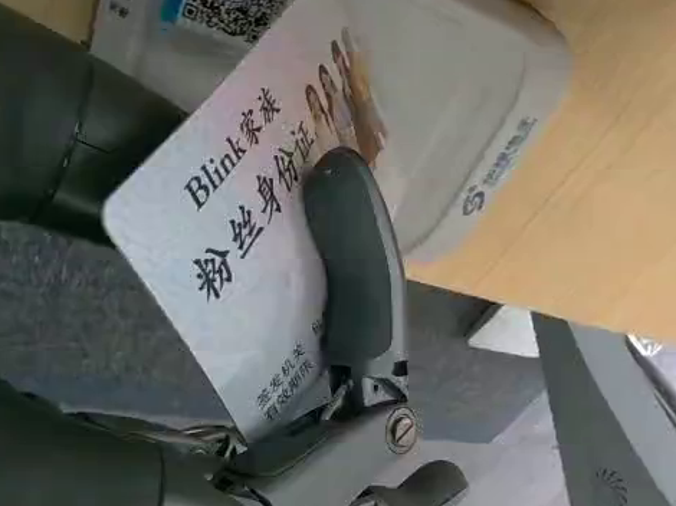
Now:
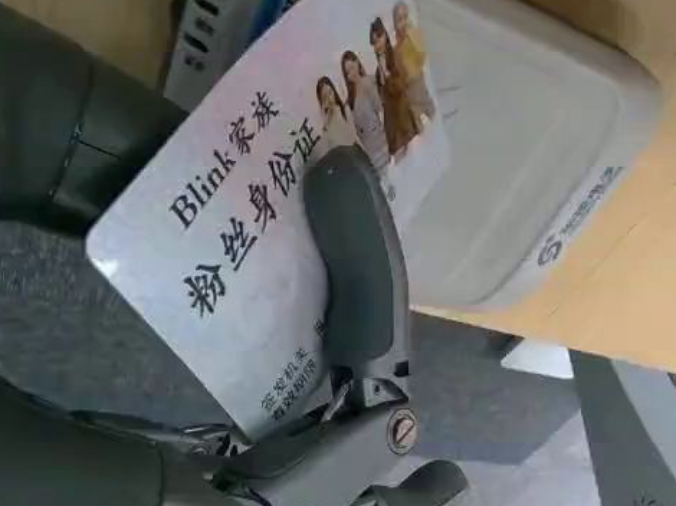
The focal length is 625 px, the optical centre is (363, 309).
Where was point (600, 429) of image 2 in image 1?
[564, 404]
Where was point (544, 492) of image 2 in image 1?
[513, 470]
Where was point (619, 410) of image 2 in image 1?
[582, 386]
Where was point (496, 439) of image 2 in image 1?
[466, 418]
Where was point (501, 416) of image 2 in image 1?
[470, 395]
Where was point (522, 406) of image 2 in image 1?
[491, 385]
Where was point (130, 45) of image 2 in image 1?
out of view
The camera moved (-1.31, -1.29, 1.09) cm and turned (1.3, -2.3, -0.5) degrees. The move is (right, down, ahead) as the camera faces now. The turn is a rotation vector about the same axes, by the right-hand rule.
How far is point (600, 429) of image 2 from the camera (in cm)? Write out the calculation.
In image 1: (564, 404)
Lens distortion: small
With the camera's turn undone = (564, 404) rotated by (-1.3, 2.3, 0.5) degrees = (592, 422)
Shift in x = 592 - 600 = -8 px, too small to triangulate
Depth by eye ≈ 126.7 cm
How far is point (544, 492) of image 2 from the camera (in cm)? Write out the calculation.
In image 1: (513, 470)
Lens distortion: small
With the camera's turn undone = (513, 470) rotated by (-1.3, 2.3, 0.5) degrees = (539, 488)
Shift in x = 539 - 544 = -5 px, too small to triangulate
Depth by eye ≈ 220.6 cm
